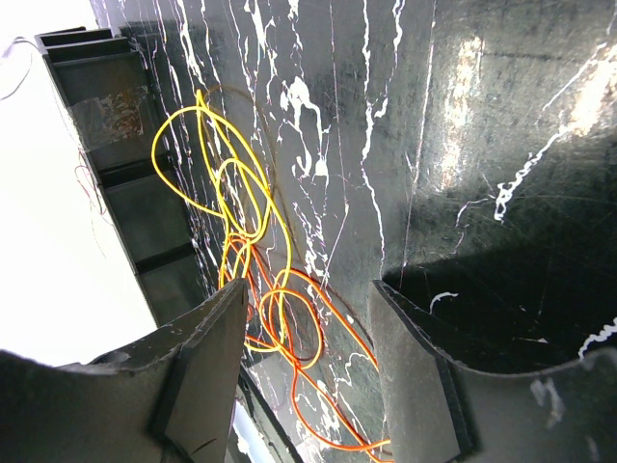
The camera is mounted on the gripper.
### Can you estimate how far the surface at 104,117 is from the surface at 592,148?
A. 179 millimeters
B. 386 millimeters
B

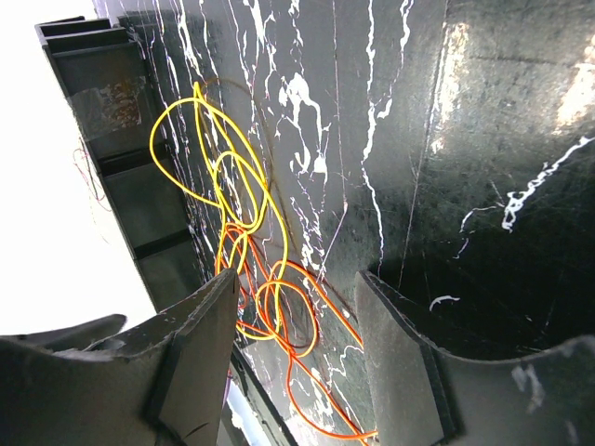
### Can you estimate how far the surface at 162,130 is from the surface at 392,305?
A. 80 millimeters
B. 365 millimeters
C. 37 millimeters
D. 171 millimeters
B

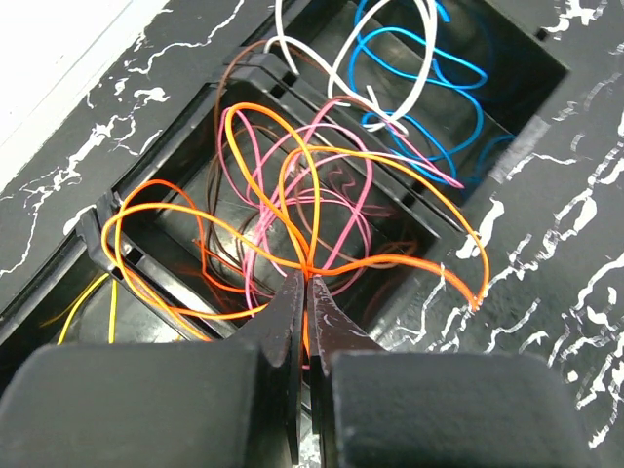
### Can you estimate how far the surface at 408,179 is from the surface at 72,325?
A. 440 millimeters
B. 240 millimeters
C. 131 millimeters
B

